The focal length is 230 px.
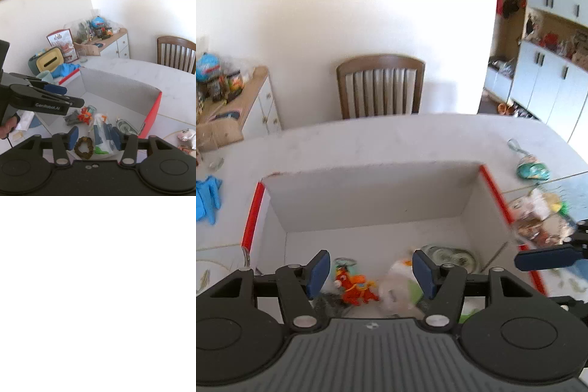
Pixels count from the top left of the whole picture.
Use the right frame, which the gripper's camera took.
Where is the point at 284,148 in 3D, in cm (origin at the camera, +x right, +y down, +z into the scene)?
(-20.5, -9.3, 39.2)

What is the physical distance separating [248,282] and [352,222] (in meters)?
0.218

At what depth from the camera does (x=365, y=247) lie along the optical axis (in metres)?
0.279

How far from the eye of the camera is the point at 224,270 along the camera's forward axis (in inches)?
8.50

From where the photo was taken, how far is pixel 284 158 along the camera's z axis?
37.3 centimetres

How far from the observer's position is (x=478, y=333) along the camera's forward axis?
0.050 metres

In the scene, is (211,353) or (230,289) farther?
(230,289)

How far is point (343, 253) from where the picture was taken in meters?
0.270

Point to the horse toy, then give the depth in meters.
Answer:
[355,288], 0.221 meters

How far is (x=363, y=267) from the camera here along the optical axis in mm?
261

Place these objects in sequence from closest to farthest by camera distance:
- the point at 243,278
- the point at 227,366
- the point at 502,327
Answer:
the point at 227,366 < the point at 502,327 < the point at 243,278

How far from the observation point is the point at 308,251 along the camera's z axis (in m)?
0.265

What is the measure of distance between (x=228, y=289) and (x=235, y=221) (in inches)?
10.03

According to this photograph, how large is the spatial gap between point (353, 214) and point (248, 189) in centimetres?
18.2

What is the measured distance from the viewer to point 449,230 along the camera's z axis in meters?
0.308

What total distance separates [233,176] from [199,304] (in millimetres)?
340

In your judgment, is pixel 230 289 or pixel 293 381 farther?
pixel 230 289

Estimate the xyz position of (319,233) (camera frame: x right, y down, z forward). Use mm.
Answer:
(-95, 49, 284)
